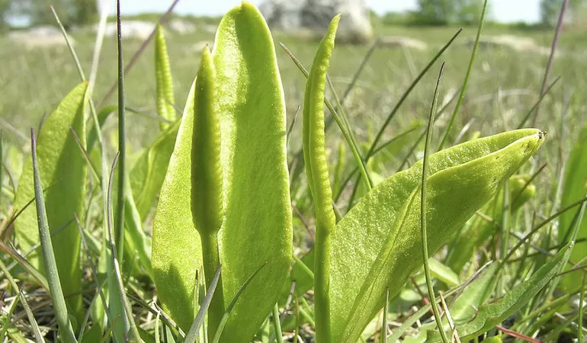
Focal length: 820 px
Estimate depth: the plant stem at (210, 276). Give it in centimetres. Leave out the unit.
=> 18.0
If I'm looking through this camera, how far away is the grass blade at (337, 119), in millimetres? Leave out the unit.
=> 204
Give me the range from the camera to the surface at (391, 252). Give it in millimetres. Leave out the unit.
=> 176
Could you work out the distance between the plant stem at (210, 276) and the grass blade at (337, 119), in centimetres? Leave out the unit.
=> 5.2
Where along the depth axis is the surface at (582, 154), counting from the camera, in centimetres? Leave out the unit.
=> 24.3
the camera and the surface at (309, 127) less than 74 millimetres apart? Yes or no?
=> No
